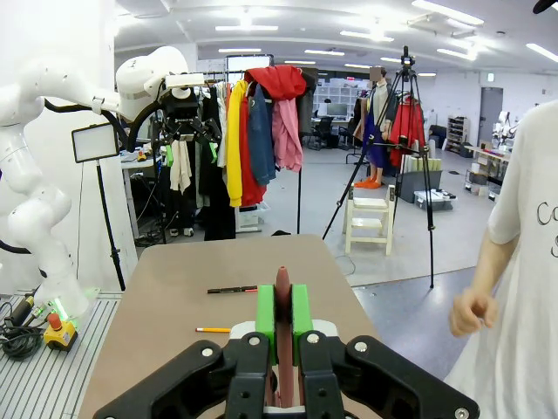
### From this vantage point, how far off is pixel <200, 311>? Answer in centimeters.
Close to 71.7 centimeters.

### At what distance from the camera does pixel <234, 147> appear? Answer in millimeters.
That's 1861 millimeters.

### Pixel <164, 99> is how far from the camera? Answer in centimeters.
Close to 61.5 centimeters.

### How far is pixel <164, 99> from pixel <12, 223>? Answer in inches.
Close to 21.4 inches.

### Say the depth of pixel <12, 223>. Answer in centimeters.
The depth is 63.8 centimeters.

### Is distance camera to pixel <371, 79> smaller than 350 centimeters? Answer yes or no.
no

